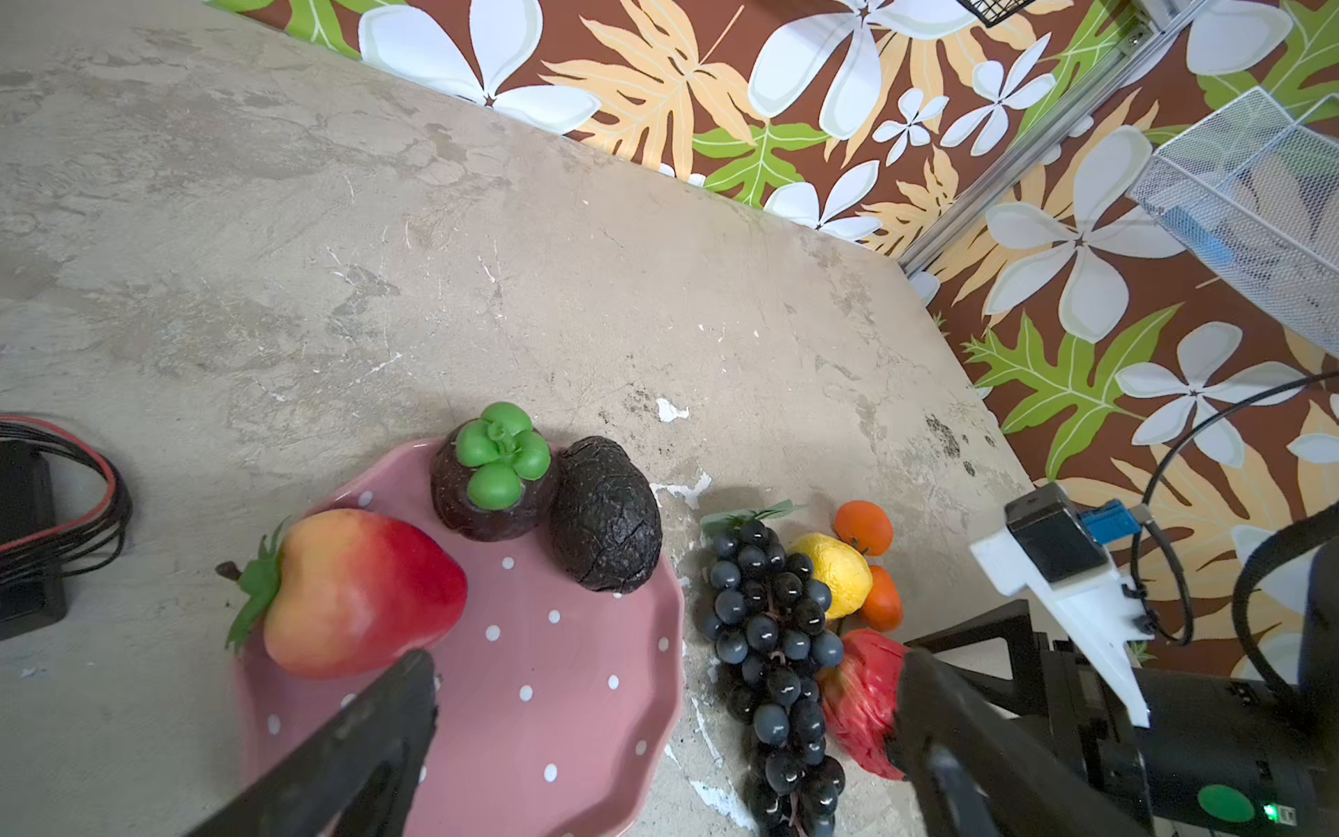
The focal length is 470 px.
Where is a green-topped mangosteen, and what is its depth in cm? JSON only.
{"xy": [490, 463], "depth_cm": 21.3}
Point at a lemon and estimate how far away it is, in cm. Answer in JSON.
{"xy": [839, 565], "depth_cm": 30.8}
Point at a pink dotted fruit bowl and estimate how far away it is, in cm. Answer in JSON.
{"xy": [560, 660], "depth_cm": 23.9}
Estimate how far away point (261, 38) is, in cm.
37.0
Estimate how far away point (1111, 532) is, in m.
0.207
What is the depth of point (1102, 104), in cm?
64.2
